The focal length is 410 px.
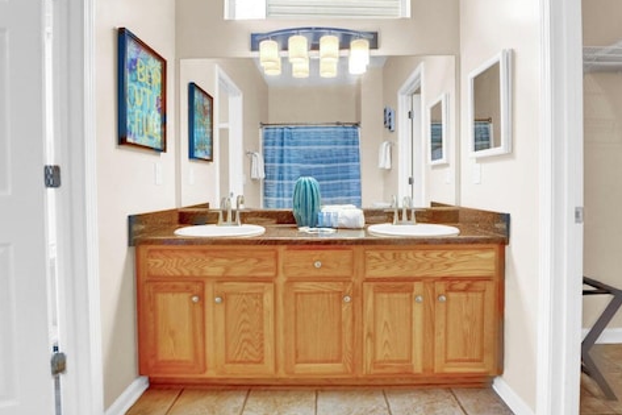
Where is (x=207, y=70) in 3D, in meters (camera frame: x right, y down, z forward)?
(-0.66, -0.87, 2.61)

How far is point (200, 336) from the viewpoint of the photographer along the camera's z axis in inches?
82.7

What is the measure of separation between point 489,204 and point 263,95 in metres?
1.50

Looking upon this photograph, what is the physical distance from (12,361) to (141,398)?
0.66 metres

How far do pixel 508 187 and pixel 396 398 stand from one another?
1.16 metres

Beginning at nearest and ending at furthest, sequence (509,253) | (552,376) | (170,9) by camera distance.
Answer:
(552,376)
(509,253)
(170,9)

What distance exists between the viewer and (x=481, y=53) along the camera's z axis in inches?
85.2

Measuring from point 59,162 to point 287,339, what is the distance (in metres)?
1.27

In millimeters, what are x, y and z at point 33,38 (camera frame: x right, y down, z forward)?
(-1051, -642, 1588)

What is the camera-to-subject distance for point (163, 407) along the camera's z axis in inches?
79.5

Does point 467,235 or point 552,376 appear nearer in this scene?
point 552,376

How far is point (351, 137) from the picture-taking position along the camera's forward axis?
2.58 meters

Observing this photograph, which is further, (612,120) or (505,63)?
(612,120)

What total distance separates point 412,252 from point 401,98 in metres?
1.08

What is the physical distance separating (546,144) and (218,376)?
6.05 ft

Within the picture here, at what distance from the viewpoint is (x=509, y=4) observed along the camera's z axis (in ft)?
6.01

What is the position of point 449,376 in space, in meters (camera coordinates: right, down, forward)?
(0.70, 0.84, 2.06)

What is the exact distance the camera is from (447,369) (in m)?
2.05

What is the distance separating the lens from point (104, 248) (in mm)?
1816

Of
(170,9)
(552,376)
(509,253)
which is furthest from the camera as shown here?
(170,9)

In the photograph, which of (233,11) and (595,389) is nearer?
(595,389)

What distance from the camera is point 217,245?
2.07m

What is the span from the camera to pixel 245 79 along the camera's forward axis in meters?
2.59
